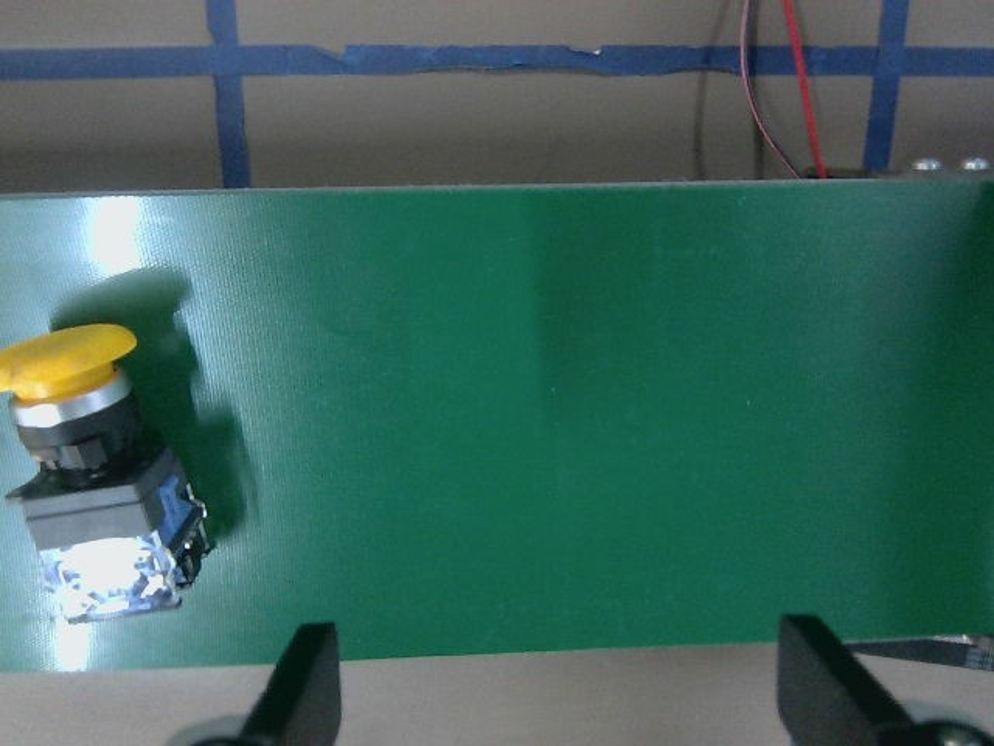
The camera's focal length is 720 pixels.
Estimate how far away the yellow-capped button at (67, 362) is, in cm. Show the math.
Physical size: about 1.9 cm
Edges: (61, 329), (74, 395)
Size in pixels = sqrt((74 - 61)^2 + (395 - 329)^2) = 67 px
Depth = focal length * physical size / size in pixels = 720 * 1.9 / 67 = 20.4 cm
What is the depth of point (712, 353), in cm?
21.9
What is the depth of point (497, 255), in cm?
20.8
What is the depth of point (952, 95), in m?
0.265
